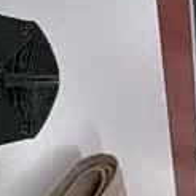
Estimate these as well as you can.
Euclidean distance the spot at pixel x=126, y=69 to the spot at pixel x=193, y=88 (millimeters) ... 3082
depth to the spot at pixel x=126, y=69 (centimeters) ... 43.0
